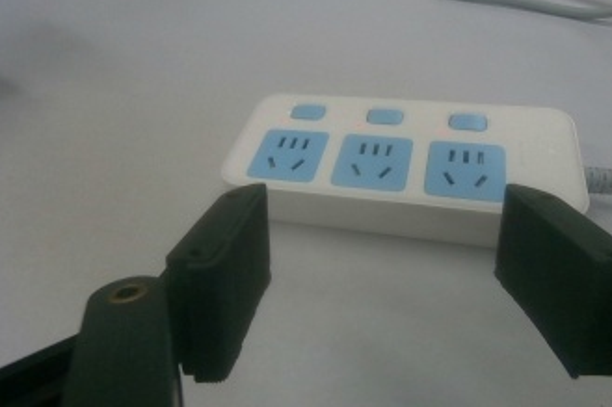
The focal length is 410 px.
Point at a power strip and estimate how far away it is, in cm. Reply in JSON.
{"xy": [384, 166], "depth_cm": 18.6}
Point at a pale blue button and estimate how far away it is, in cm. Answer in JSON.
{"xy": [464, 121], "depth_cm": 19.9}
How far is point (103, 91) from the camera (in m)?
0.301
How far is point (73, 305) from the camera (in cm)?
18.9
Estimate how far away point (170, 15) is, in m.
0.369
